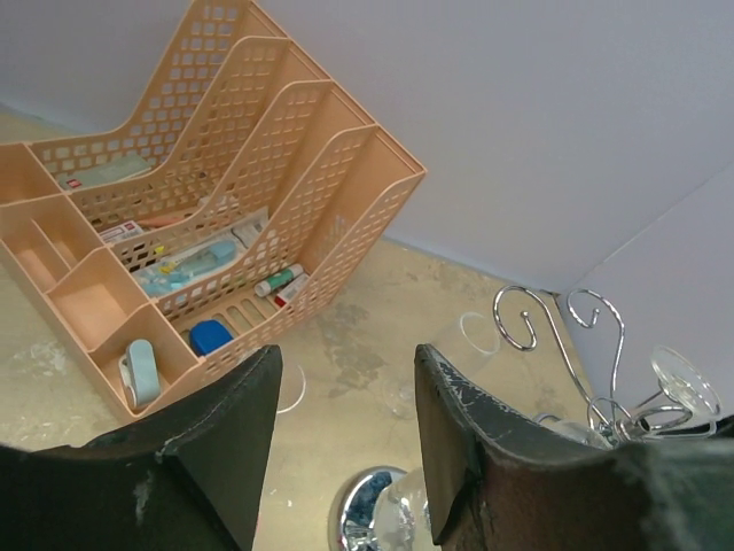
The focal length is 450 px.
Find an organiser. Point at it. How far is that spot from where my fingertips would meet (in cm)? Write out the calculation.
Where the fingertips would meet: at (348, 354), depth: about 14.8 cm
Organiser: at (276, 138), depth: about 53.6 cm
Ahead = object depth - fingertip depth = 53.6 - 14.8 = 38.8 cm
Right of the fingertips: about -10.7 cm
Down from the fingertips: about -19.4 cm
Straight-line distance = sqrt(ahead^2 + right^2 + down^2) = sqrt(38.8^2 + (-10.7)^2 + (-19.4)^2) = 44.7 cm
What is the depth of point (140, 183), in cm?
54.3
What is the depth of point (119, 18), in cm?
56.9
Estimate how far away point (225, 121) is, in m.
0.56
